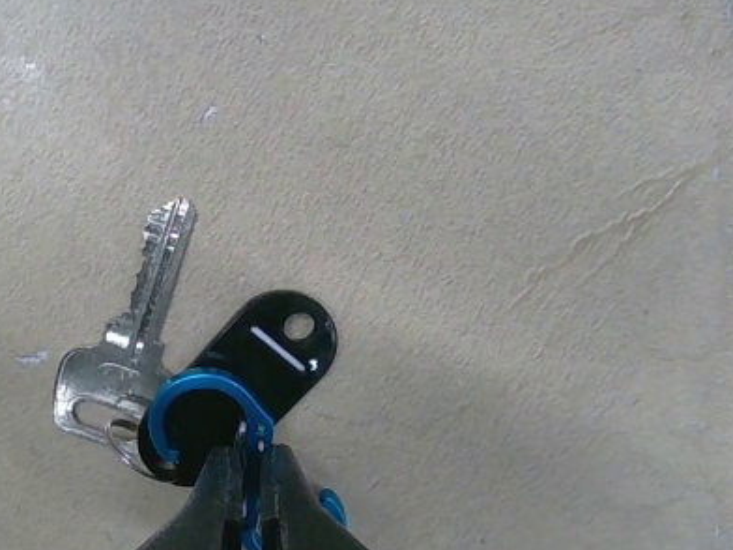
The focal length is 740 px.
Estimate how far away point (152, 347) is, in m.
0.148
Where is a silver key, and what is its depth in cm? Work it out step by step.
Pixel: (120, 373)
Edge pixels: (76, 435), (184, 255)
Size in the image = sqrt((184 - 76)^2 + (435 - 255)^2) = 210 px
Physical size ≈ 4.4 cm
Distance from the camera = focal length * physical size / size in the image = 740 * 4.4 / 210 = 15.5 cm
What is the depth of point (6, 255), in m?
0.142
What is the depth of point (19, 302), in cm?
14.5
